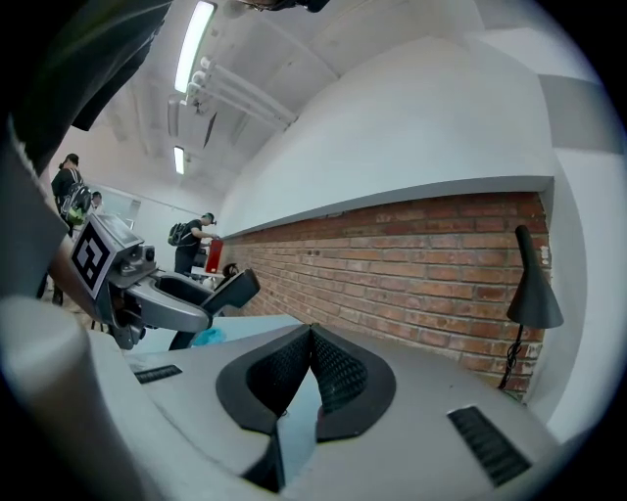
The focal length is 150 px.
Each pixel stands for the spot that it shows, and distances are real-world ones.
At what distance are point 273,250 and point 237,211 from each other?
4.523 feet

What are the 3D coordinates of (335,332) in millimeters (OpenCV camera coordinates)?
(15, 55, 93)

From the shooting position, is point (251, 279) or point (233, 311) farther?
point (233, 311)

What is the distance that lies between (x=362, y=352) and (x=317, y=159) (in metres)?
1.045

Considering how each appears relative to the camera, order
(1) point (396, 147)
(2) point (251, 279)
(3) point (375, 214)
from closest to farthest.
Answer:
(2) point (251, 279) → (1) point (396, 147) → (3) point (375, 214)

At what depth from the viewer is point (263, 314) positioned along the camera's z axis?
1220 millimetres

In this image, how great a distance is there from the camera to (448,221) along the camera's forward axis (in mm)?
438

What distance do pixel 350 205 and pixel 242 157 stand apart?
9.925ft

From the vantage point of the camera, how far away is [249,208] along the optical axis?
1704 mm

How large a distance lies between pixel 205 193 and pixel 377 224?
16.376 feet

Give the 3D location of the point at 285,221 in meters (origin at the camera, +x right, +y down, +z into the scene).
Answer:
(-0.215, -0.225, 1.101)

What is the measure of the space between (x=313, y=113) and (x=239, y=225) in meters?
1.589

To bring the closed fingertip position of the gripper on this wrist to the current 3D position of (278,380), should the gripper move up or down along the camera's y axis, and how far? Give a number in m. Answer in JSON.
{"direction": "down", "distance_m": 0.021}

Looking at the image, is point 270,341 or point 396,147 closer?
point 270,341

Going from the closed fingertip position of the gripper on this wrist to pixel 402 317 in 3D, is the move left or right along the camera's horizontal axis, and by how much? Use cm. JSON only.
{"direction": "right", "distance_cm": 34.7}

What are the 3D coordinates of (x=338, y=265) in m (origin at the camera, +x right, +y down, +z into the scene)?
(0.129, 0.076, 0.769)

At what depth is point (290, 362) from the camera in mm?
78

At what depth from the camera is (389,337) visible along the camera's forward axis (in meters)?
0.507

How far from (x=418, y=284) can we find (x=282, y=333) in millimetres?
574

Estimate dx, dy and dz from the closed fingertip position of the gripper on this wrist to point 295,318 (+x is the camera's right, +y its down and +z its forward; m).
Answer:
(-0.114, 0.387, 0.810)

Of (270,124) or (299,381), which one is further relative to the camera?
(270,124)

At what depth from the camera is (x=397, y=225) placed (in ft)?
1.925

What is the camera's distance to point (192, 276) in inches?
67.35

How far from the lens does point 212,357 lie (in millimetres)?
55

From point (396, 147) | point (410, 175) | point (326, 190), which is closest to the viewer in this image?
point (410, 175)

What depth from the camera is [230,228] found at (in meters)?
2.285

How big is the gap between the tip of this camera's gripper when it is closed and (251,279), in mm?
94
